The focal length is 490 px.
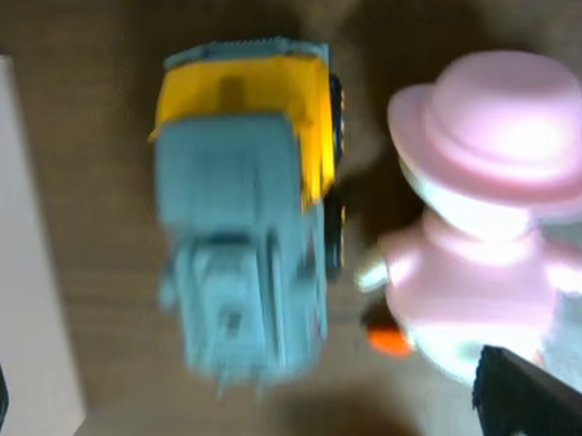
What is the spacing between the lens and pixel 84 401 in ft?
0.816

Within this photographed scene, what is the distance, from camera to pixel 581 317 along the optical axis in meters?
0.209

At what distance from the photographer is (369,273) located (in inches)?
7.20

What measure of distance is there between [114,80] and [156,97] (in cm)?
2.0

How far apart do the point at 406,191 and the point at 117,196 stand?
12.2 cm

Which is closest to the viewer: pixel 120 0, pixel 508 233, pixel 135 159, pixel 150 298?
pixel 508 233

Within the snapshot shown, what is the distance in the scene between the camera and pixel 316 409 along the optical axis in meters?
0.235

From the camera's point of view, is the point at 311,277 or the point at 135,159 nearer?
the point at 311,277

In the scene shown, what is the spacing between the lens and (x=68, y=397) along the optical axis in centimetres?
23.4

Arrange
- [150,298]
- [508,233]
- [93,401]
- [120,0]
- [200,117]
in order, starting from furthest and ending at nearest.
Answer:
[93,401]
[150,298]
[120,0]
[508,233]
[200,117]

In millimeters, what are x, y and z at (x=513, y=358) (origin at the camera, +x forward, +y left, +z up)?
(91, -38, -24)

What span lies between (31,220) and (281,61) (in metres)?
0.138

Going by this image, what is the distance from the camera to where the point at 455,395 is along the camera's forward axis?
0.225 metres

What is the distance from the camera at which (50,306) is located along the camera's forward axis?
222 mm

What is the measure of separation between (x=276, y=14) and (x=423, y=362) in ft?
0.514

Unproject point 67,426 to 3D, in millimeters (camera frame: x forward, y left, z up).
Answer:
(233, 110, -103)

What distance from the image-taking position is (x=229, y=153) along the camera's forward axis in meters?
0.132

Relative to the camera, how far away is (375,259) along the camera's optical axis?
0.182 m

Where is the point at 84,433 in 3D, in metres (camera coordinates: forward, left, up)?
(0.255, 0.111, -0.116)

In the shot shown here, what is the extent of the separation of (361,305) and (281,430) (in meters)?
0.078

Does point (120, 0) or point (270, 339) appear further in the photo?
point (120, 0)

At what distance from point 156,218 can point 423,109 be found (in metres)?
0.120

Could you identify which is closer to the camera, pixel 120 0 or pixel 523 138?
pixel 523 138
